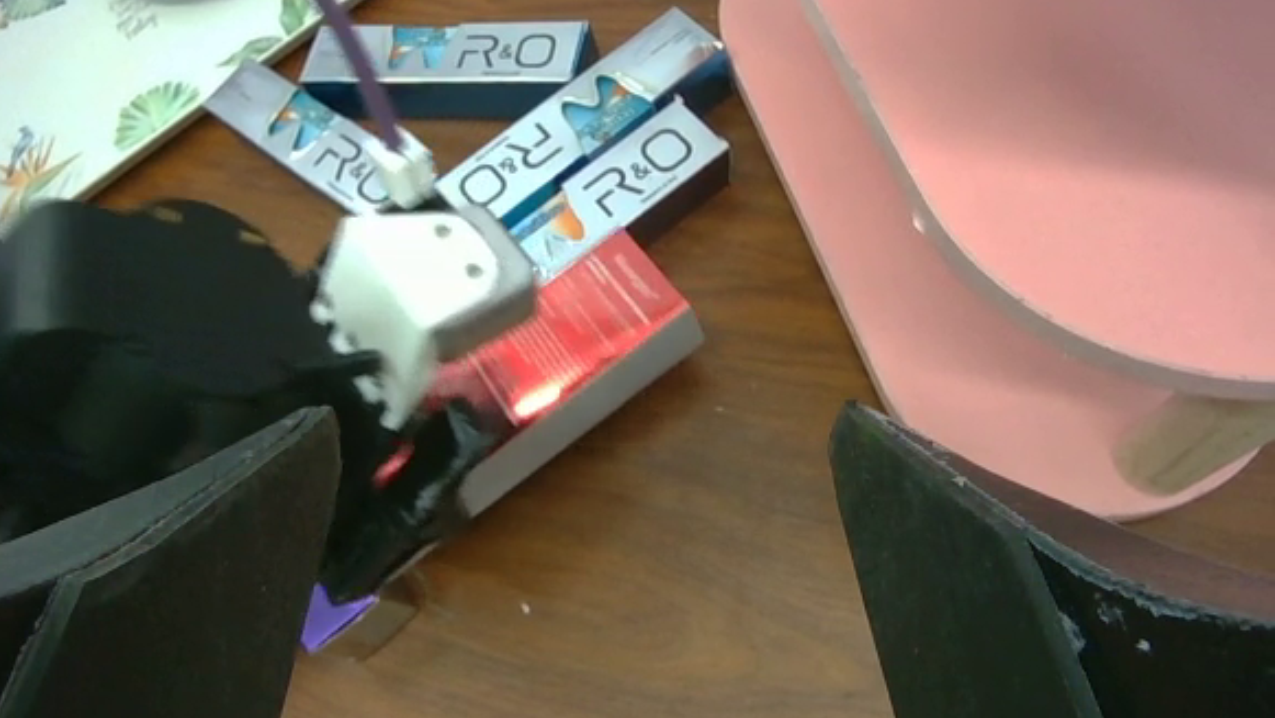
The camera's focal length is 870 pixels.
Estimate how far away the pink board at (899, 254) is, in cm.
43.5
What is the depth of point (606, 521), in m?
0.438
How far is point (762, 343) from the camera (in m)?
0.458
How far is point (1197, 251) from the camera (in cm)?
23.5
